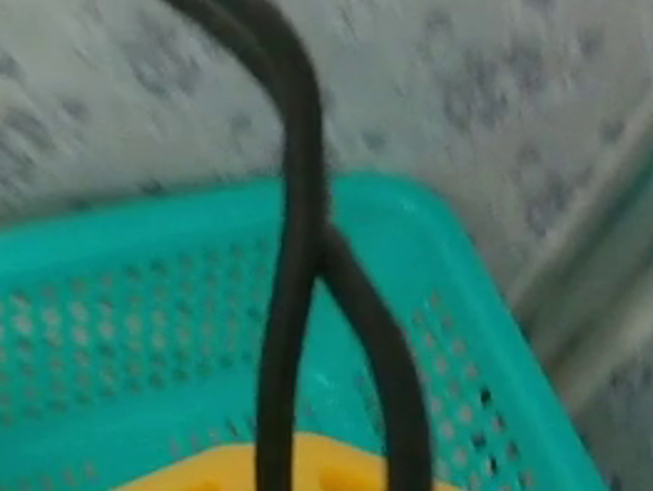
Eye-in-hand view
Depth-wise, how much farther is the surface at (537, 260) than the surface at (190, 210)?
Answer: 85 millimetres
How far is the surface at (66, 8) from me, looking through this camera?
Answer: 313 millimetres
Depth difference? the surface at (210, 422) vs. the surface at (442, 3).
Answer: 110 millimetres
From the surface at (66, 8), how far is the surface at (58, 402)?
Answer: 170 millimetres
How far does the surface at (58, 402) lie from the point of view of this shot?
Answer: 403 millimetres
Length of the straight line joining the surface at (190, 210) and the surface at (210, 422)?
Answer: 109 millimetres
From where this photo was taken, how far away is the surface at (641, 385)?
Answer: 435 millimetres
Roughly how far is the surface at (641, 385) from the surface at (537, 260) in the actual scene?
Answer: 67 millimetres
